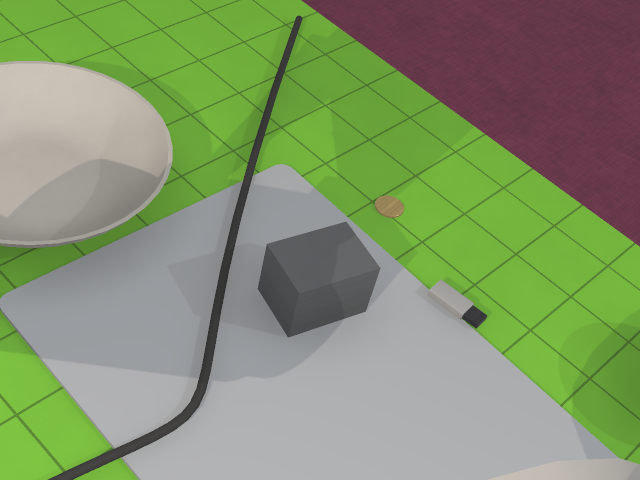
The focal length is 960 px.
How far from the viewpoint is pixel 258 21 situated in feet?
2.786

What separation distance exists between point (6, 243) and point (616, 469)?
40.2 centimetres

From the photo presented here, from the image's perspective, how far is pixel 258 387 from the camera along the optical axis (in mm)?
580

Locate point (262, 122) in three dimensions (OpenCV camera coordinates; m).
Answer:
(-0.044, -0.090, 0.742)

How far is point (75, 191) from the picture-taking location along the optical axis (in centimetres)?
66.3

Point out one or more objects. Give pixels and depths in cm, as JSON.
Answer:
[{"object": "coin", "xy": [389, 206], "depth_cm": 71.2}]

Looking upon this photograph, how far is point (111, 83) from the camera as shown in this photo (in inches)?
27.55

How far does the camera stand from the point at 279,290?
1.981ft

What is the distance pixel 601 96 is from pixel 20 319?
1.651 m

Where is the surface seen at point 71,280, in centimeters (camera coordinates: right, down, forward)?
(-15.7, 2.6, 61.1)

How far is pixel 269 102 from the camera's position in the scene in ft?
2.495

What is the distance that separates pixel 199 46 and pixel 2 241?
0.296 metres

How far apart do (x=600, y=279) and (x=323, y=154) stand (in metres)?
0.226

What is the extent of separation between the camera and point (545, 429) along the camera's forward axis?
23.51 inches

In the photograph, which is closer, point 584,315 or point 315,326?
point 315,326

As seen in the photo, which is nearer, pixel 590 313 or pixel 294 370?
pixel 294 370

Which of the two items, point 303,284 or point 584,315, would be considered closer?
point 303,284

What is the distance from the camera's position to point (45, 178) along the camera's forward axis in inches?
26.22
